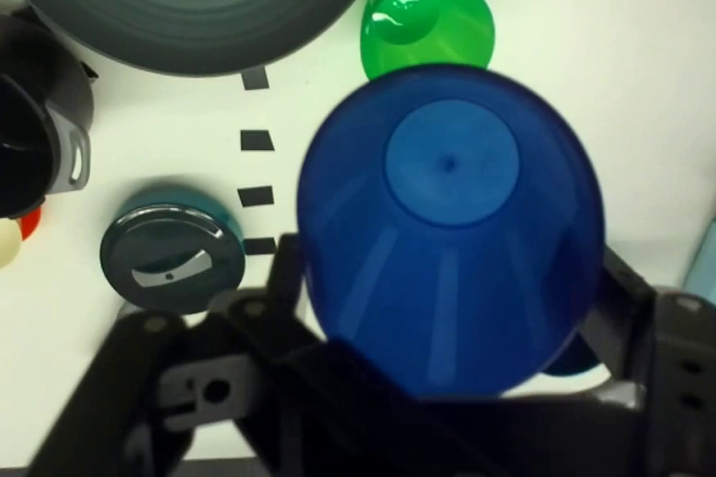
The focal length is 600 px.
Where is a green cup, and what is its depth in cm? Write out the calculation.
Location: (445, 34)
Edge pixels: (361, 27), (491, 14)
Apparent span = sqrt((491 - 361)^2 + (27 - 14)^2) = 131 px
Physical span ≈ 8.1 cm
Distance = focal length * physical span / apparent span = 600 * 8.1 / 131 = 37.1 cm
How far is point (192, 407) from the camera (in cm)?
11.4
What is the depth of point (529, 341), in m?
0.146
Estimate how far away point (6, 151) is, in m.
0.430
